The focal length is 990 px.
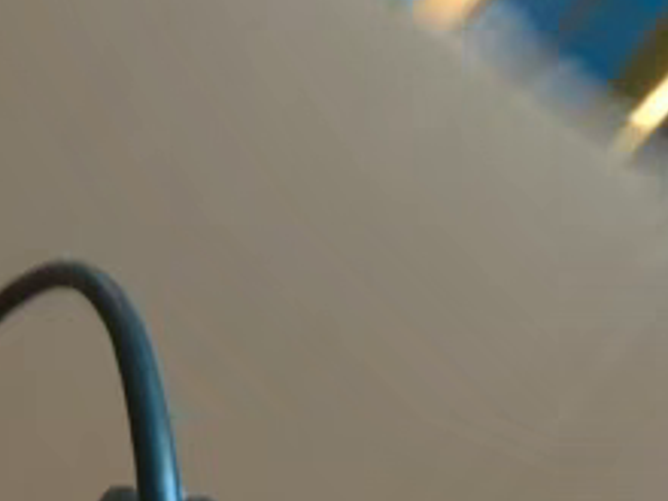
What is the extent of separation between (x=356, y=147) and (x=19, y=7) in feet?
0.596

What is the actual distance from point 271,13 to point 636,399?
289mm

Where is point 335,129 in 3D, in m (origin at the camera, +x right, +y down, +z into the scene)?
(-0.001, -0.061, 0.496)

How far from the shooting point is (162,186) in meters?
0.497

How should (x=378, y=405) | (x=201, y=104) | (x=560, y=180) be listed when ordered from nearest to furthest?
(x=201, y=104) < (x=560, y=180) < (x=378, y=405)

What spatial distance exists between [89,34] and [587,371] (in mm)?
318

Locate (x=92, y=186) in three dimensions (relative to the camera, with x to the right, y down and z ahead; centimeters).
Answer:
(-12.4, -3.3, 49.5)

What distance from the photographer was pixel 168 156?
492 millimetres

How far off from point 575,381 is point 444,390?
0.229 ft

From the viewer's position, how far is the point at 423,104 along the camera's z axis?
496mm

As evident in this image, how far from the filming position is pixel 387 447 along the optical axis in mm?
565

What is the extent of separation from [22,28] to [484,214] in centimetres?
25.1

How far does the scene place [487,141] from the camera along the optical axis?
0.508 m

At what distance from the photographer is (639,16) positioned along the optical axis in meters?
2.339

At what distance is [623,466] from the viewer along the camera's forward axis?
586 mm

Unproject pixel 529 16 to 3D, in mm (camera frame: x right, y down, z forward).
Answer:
(444, -545, 2360)

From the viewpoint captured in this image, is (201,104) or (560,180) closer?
(201,104)

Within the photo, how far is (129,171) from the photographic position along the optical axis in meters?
0.493

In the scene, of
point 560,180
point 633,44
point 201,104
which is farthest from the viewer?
point 633,44

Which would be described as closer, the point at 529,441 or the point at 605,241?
the point at 605,241

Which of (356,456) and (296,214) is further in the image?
(356,456)

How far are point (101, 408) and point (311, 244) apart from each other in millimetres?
149

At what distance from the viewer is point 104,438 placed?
0.546m
